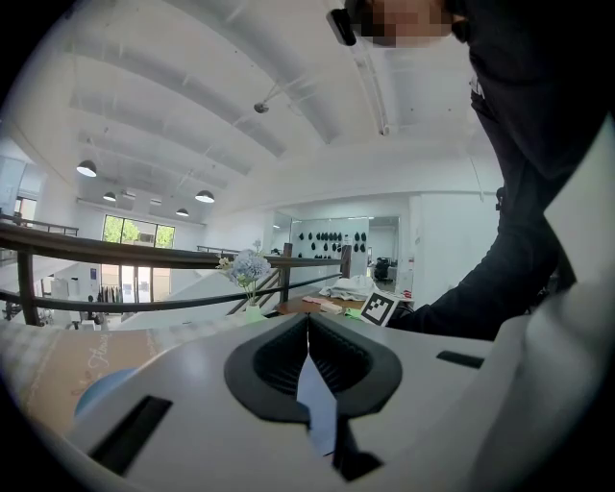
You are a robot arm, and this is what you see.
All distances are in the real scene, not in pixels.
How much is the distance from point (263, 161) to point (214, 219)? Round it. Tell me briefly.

Roughly 3.4 m.

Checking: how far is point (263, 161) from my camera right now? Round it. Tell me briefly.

Looks like 4.0 m.

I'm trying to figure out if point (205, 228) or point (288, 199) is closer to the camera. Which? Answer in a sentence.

Point (288, 199) sits closer.

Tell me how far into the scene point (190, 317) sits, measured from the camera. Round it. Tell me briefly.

1.7 m, roughly.

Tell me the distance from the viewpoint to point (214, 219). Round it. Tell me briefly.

Maybe 5.6 m.

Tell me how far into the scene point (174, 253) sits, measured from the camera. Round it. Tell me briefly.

About 0.5 m.

